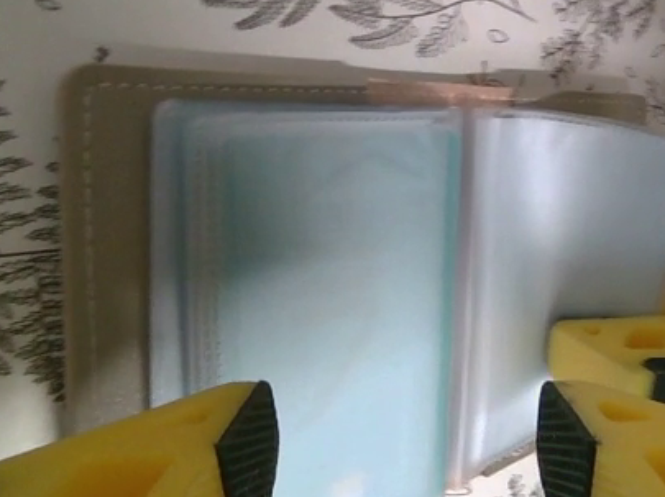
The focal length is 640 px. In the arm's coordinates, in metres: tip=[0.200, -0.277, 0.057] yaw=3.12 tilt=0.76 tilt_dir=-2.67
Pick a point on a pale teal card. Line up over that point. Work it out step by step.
Pale teal card: at (332, 274)
Where the gripper would land: (274, 336)
Offset right in the picture ≈ 0.013 m
Offset up in the picture ≈ 0.010 m
Picture right, in the arm's axes = (cos(yaw), sin(yaw)) = (cos(3.12), sin(3.12)) = (-1.000, 0.022)
Picture up, in the arm's axes = (-sin(yaw), cos(yaw)) = (-0.022, -1.000)
Move = offset right × picture right + offset up × picture up = 0.013 × (-1.000, 0.022) + 0.010 × (-0.022, -1.000) = (-0.013, -0.010) m
Target = tip + move = (0.200, -0.277) + (-0.013, -0.010) = (0.187, -0.287) m
Length of the move = √((-0.013)² + (-0.010)²) = 0.016 m
Lined up before the move (within 0.02 m)? 0.016 < 0.02, so yes
